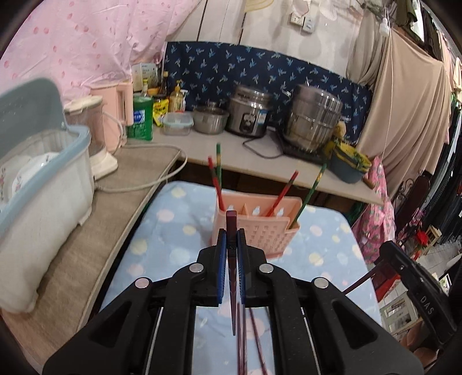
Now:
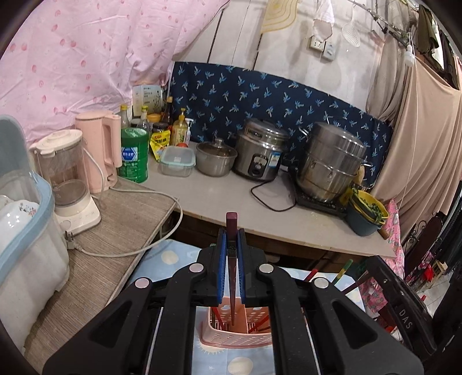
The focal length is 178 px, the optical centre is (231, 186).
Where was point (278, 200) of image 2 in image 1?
[268, 150]
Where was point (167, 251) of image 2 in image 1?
[176, 189]
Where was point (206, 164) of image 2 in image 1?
[203, 124]
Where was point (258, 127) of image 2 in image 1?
[246, 90]
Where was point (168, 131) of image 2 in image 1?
[167, 100]
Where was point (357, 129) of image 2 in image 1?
[338, 92]
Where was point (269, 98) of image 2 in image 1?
[254, 67]
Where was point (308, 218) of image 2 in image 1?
[295, 164]
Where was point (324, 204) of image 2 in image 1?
[310, 154]
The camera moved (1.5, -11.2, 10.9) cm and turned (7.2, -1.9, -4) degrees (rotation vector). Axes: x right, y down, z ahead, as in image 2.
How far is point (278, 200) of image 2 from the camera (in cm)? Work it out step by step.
Same point in image 1: (268, 150)
Lens distortion: small
With the camera's turn undone = (268, 150) rotated by (-7.2, 1.9, 4) degrees = (275, 175)
Parallax in y = 175 − 200 = -25 px
Pixels from centre = 175 − 186 = -11 px
Depth = (focal length × move down − pixels from centre × move ahead) ÷ parallax = (178 × (-11.2) − (-11) × 10.9) ÷ (-25) = (-1993.6 − (-119.9)) ÷ (-25) = -1873.7 ÷ (-25) = 74.9 cm
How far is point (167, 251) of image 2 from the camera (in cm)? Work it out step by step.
Same point in image 1: (176, 189)
Lens distortion: too large to triangulate
Estimated depth ≈ 44.3 cm
